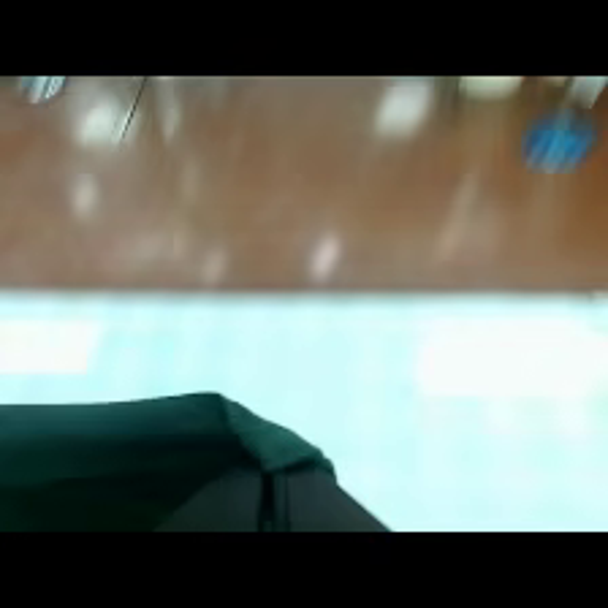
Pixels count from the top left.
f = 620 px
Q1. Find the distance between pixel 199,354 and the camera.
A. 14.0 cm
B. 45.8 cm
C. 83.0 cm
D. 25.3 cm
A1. C

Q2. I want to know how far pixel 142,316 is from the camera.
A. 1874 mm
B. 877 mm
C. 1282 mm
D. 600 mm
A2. B

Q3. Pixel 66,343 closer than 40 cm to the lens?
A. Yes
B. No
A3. B

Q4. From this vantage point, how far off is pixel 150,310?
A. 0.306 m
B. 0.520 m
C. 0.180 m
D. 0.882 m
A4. D

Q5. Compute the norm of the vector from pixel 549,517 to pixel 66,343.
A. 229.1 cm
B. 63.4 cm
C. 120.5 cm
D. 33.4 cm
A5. B

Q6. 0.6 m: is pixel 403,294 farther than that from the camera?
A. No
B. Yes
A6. B

